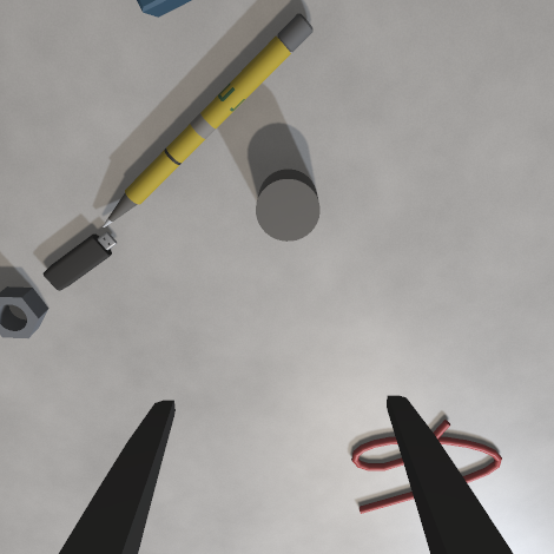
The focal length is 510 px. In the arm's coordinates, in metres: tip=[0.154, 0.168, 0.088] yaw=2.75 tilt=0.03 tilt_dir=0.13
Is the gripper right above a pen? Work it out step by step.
Pen: at (213, 114)
Spot straight below the gripper: (284, 241)
Error right in the image ≈ -0.034 m
Error up in the image ≈ 0.068 m
Image right, in the arm's axes = (cos(yaw), sin(yaw)) = (cos(2.75), sin(2.75)) = (-0.924, 0.382)
Image up, in the arm's axes = (-sin(yaw), cos(yaw)) = (-0.382, -0.924)
Move = error right × image right + error up × image up = -0.034 × (-0.924, 0.382) + 0.068 × (-0.382, -0.924) = (0.005, -0.076) m
Goal = tip + move = (0.154, 0.168) + (0.005, -0.076) = (0.159, 0.092) m
Length of the move = √(0.005² + (-0.076)²) = 0.076 m
Lined up (within 0.02 m)? 0.076 ≥ 0.02, so no
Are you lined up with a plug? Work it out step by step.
Plug: at (80, 261)
Spot straight below the gripper: (284, 241)
Error right in the image ≈ -0.111 m
Error up in the image ≈ -0.008 m
Image right, in the arm's axes = (cos(yaw), sin(yaw)) = (cos(2.75), sin(2.75)) = (-0.924, 0.382)
Image up, in the arm's axes = (-sin(yaw), cos(yaw)) = (-0.382, -0.924)
Move = error right × image right + error up × image up = -0.111 × (-0.924, 0.382) + (-0.008) × (-0.382, -0.924) = (0.106, -0.035) m
Goal = tip + move = (0.154, 0.168) + (0.106, -0.035) = (0.260, 0.133) m
Length of the move = √(0.106² + (-0.035)²) = 0.112 m
Lined up (within 0.02 m)? 0.112 ≥ 0.02, so no
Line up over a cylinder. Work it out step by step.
Cylinder: at (288, 205)
Spot straight below the gripper: (284, 241)
Error right in the image ≈ 0.002 m
Error up in the image ≈ 0.027 m
Image right, in the arm's axes = (cos(yaw), sin(yaw)) = (cos(2.75), sin(2.75)) = (-0.924, 0.382)
Image up, in the arm's axes = (-sin(yaw), cos(yaw)) = (-0.382, -0.924)
Move = error right × image right + error up × image up = 0.002 × (-0.924, 0.382) + 0.027 × (-0.382, -0.924) = (-0.012, -0.024) m
Goal = tip + move = (0.154, 0.168) + (-0.012, -0.024) = (0.142, 0.144) m
Length of the move = √((-0.012)² + (-0.024)²) = 0.027 m
Lined up before moving (within 0.02 m)? 0.027 ≥ 0.02, so no
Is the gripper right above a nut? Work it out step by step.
Nut: at (11, 321)
Spot straight below the gripper: (284, 241)
Error right in the image ≈ -0.158 m
Error up in the image ≈ -0.046 m
Image right, in the arm's axes = (cos(yaw), sin(yaw)) = (cos(2.75), sin(2.75)) = (-0.924, 0.382)
Image up, in the arm's axes = (-sin(yaw), cos(yaw)) = (-0.382, -0.924)
Move = error right × image right + error up × image up = -0.158 × (-0.924, 0.382) + (-0.046) × (-0.382, -0.924) = (0.164, -0.018) m
Goal = tip + move = (0.154, 0.168) + (0.164, -0.018) = (0.318, 0.150) m
Length of the move = √(0.164² + (-0.018)²) = 0.165 m
Lined up (within 0.02 m)? 0.165 ≥ 0.02, so no
